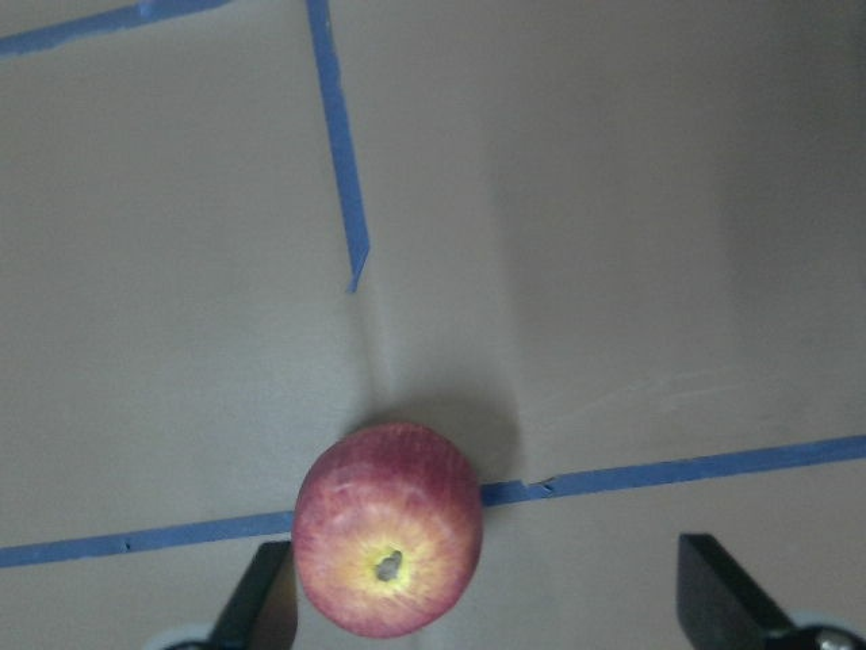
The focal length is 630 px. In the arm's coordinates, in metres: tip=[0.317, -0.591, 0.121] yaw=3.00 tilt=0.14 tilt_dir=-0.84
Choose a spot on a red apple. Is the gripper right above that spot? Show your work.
Red apple: at (386, 528)
Where the gripper would land: (492, 448)
Error right in the picture ≈ -0.037 m
Error up in the picture ≈ -0.016 m
Picture right, in the arm's axes = (cos(yaw), sin(yaw)) = (cos(3.00), sin(3.00)) = (-0.990, 0.141)
Picture up, in the arm's axes = (-sin(yaw), cos(yaw)) = (-0.141, -0.990)
Move = error right × picture right + error up × picture up = -0.037 × (-0.990, 0.141) + (-0.016) × (-0.141, -0.990) = (0.039, 0.011) m
Goal = tip + move = (0.317, -0.591) + (0.039, 0.011) = (0.356, -0.580) m
Length of the move = √(0.039² + 0.011²) = 0.041 m
Lined up (within 0.02 m)? 0.041 ≥ 0.02, so no
